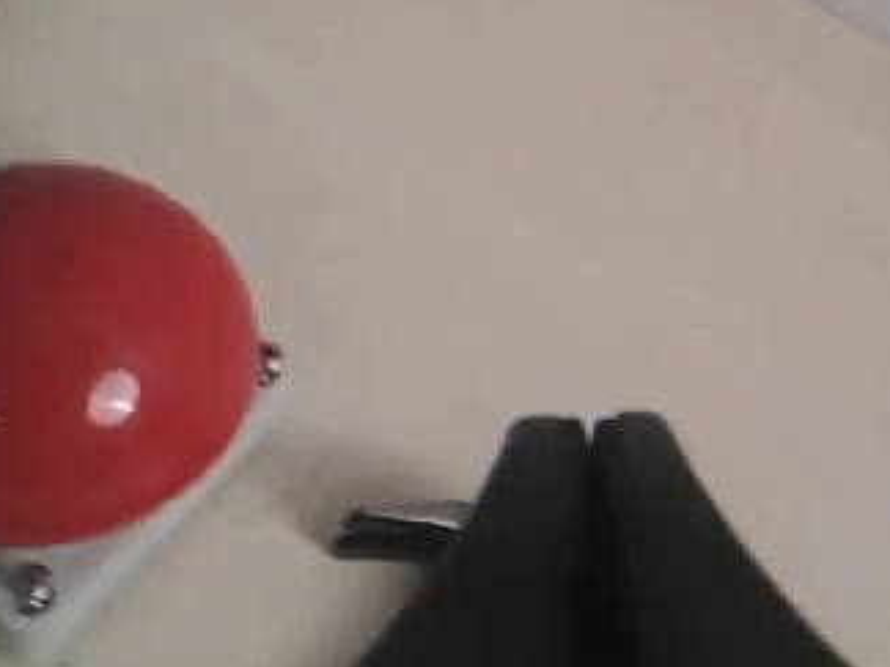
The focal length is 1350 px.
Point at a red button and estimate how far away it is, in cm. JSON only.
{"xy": [26, 369], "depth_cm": 27.3}
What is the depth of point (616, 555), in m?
0.09
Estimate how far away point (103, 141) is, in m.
0.40
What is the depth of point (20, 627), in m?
0.28
